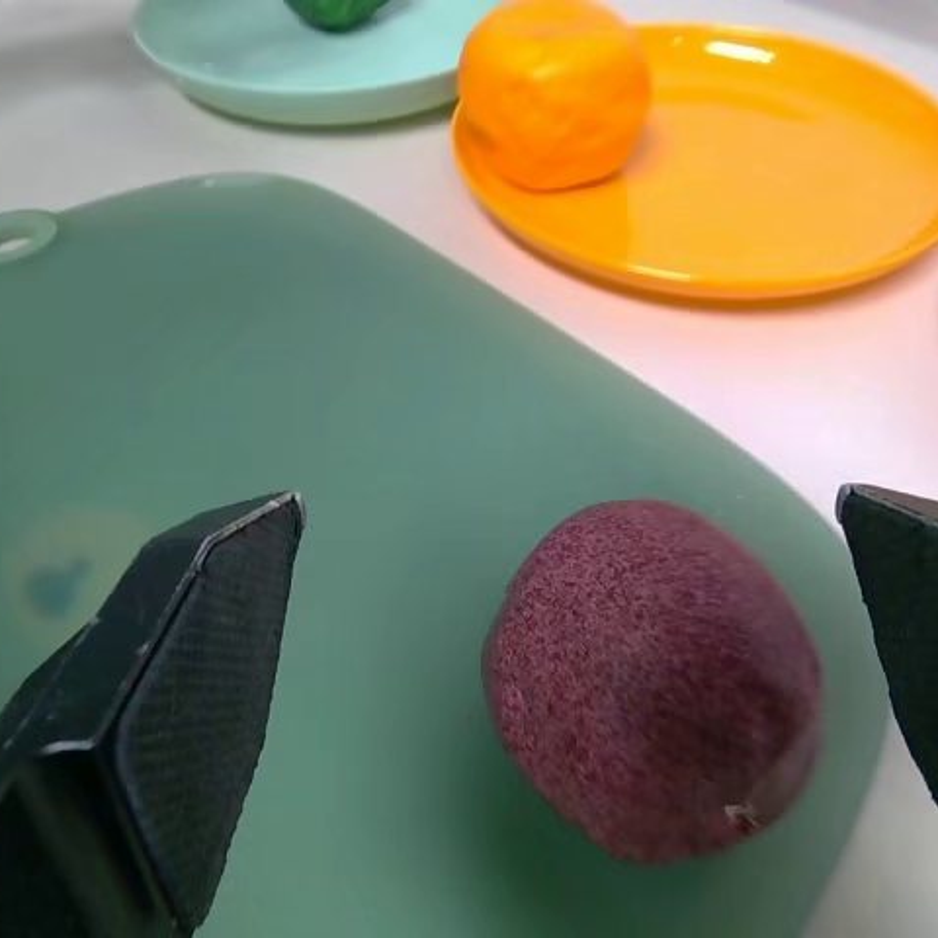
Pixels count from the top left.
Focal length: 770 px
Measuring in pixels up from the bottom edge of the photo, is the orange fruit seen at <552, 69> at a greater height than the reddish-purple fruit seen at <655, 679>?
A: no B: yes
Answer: B
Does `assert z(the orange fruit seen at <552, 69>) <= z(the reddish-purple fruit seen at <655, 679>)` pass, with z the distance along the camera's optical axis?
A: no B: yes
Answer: A
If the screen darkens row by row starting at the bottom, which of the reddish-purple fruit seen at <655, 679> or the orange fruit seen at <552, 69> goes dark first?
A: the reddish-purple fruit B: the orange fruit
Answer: A
